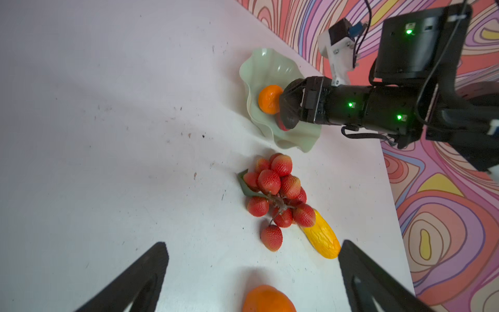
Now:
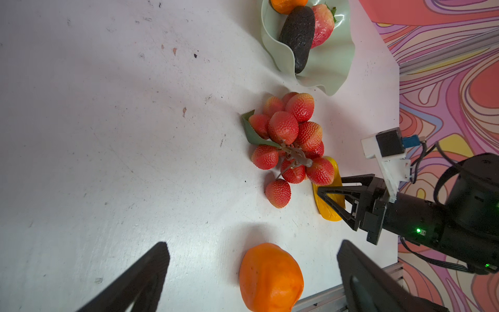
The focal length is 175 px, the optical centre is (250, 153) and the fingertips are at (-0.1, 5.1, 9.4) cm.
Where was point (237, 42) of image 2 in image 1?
[232, 122]
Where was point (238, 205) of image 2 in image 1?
[238, 249]
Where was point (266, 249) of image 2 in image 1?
[263, 290]
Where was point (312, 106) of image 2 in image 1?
[290, 164]
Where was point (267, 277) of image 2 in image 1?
out of view
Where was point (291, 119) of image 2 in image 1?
[273, 175]
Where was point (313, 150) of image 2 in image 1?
[296, 198]
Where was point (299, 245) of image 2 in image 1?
[298, 291]
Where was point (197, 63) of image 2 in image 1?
[205, 140]
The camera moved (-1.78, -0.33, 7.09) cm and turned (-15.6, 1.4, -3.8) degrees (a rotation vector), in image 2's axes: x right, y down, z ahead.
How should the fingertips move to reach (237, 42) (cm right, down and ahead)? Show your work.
Same point in image 1: (232, 122)
Lens distortion: small, but non-square pixels can throw off triangulation
Depth by eye ≈ 24.7 cm
Right of the camera ≈ -1.9 cm
Down from the camera ≈ -14.7 cm
From the fingertips = (right, down, depth) - fingertips = (-1.9, -14.7, 24.7) - (-0.1, 5.1, 9.4) = (-1.8, -19.8, 15.3) cm
Between the fingers? no
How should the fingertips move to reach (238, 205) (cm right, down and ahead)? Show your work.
Same point in image 1: (238, 249)
Lens distortion: small, but non-square pixels can throw off triangulation
Depth by eye ≈ 23.7 cm
Right of the camera ≈ -1.6 cm
Down from the camera ≈ 6.6 cm
From the fingertips = (right, down, depth) - fingertips = (-1.6, 6.6, 23.7) - (-0.1, 5.1, 9.4) = (-1.5, 1.5, 14.3) cm
Between the fingers? no
